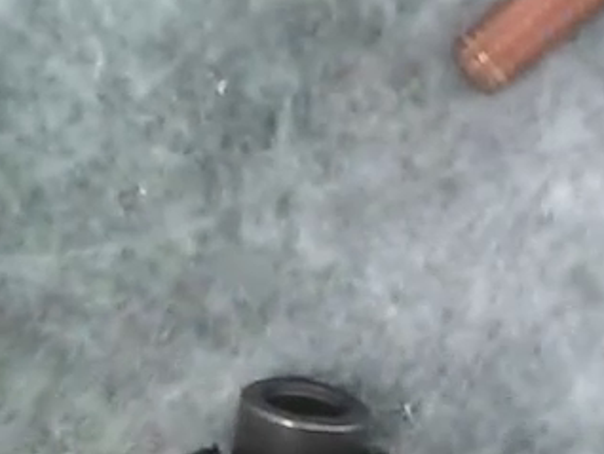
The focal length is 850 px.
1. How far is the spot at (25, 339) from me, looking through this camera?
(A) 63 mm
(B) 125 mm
B
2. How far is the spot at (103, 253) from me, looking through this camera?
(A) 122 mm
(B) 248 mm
A
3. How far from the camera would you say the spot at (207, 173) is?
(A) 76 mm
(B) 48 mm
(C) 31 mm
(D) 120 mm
D
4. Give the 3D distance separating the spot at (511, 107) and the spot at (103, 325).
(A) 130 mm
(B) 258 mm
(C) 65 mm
C
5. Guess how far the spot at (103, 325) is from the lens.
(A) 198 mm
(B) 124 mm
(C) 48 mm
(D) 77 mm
B
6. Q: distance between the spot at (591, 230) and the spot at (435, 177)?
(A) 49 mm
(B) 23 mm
B
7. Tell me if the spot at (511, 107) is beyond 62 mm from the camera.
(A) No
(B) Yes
B
